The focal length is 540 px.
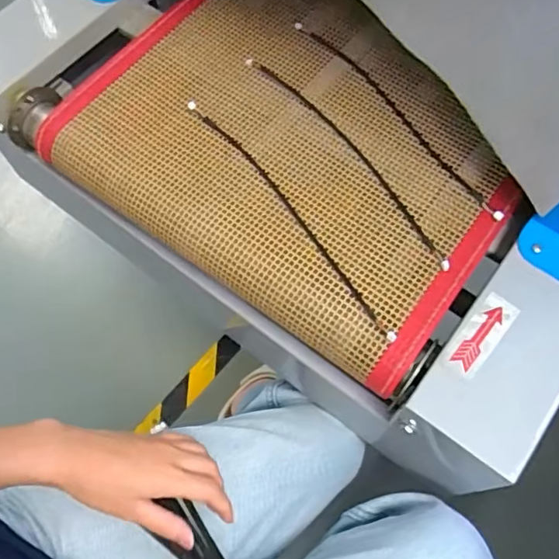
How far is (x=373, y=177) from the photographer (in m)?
0.479

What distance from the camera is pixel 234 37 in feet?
1.766

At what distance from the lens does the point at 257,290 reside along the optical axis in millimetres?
444

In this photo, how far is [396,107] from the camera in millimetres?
512

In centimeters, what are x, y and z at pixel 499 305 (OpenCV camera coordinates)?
(16.6, 2.0, 41.1)

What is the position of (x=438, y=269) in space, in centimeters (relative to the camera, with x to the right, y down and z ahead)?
(12.6, -0.8, 43.3)

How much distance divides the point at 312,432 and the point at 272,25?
408mm

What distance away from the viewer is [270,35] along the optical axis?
0.543 m

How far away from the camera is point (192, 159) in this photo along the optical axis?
0.489 meters

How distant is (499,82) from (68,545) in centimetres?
48.0

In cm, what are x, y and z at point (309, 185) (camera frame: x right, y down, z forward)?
(2.6, -8.2, 47.2)

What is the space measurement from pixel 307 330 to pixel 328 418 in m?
0.156

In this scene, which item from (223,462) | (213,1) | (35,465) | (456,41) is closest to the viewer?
(35,465)

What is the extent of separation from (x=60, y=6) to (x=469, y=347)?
0.530 metres

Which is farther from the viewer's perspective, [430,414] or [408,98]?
[408,98]

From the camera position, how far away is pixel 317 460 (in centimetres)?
52.0

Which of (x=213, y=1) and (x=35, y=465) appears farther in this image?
(x=213, y=1)

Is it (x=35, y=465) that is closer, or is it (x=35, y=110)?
(x=35, y=465)

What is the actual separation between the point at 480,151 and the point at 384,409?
244mm

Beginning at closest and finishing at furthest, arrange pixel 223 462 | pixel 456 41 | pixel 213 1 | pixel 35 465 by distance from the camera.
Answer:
pixel 35 465 < pixel 456 41 < pixel 223 462 < pixel 213 1

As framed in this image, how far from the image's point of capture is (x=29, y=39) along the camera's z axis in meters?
0.626

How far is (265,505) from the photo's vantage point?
489mm

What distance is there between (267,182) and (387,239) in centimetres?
11.4
